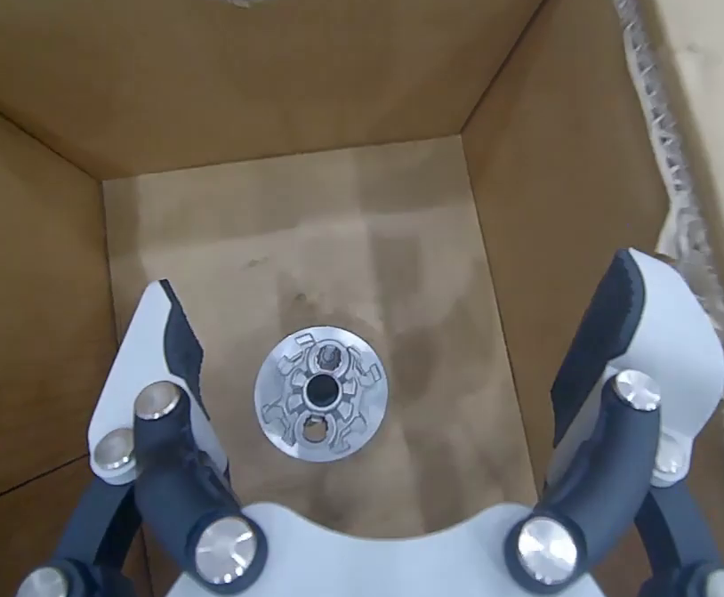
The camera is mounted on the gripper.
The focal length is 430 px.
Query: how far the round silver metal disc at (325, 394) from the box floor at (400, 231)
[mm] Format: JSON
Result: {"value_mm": 100}
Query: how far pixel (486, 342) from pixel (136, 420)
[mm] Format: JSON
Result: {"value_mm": 203}
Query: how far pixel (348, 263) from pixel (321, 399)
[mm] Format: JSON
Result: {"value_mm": 75}
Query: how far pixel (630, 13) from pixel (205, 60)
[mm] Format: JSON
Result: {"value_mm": 153}
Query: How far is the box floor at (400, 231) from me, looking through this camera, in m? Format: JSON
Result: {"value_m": 0.256}
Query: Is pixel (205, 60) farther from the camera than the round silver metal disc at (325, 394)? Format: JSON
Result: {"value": false}
